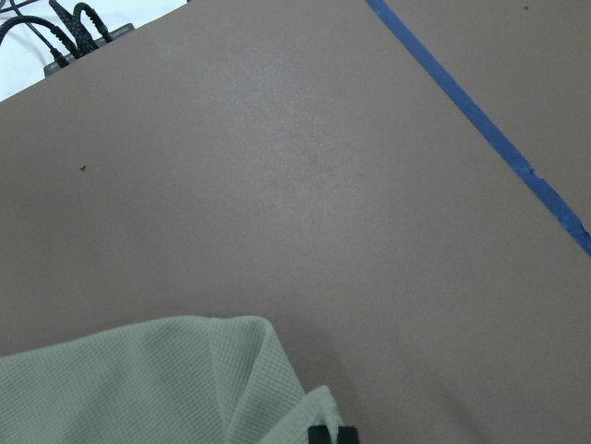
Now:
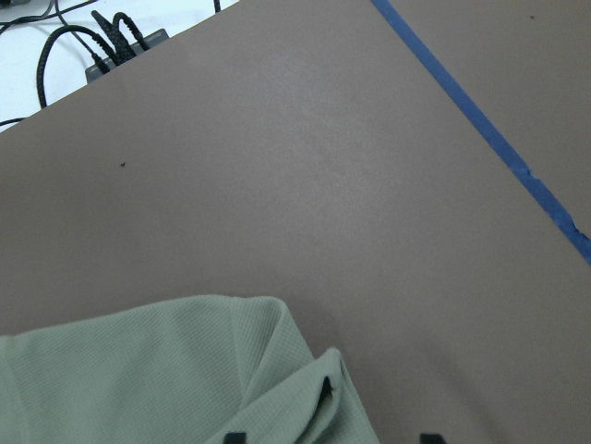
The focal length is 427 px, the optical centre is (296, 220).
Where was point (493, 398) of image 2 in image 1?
[508, 424]
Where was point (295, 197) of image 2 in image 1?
[280, 202]
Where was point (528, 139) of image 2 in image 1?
[531, 136]
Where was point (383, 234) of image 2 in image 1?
[379, 242]
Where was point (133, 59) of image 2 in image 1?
[94, 52]
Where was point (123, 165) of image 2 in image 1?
[83, 169]
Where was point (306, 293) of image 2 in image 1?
[294, 311]
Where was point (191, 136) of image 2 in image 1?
[161, 136]
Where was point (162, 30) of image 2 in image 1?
[130, 25]
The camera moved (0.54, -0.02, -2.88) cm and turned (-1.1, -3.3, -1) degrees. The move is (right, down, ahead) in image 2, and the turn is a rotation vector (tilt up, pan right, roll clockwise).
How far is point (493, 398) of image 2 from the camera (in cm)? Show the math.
In image 1: (508, 424)
Lens distortion: small
Corrected for the turn = (508, 424) rotated by (1.1, 3.3, 1) degrees = (534, 424)
Disparity in x = 534 - 493 = 41 px
Pixels from centre = 534 - 296 = 238 px
Depth = (focal length · move right - pixels from centre · move ahead) / disparity = (427 · 0.54 - 238 · (-2.88)) / 41 = (230.58 - (-685.44)) / 41 = 916.02 / 41 = 22.3 cm
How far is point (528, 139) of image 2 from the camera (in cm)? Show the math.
In image 1: (531, 136)
Lens distortion: small
Corrected for the turn = (531, 136) rotated by (1.1, 3.3, 1) degrees = (567, 129)
Disparity in x = 567 - 528 = 39 px
Pixels from centre = 567 - 296 = 271 px
Depth = (focal length · move right - pixels from centre · move ahead) / disparity = (427 · 0.54 - 271 · (-2.88)) / 39 = (230.58 - (-780.48)) / 39 = 1011.06 / 39 = 25.9 cm
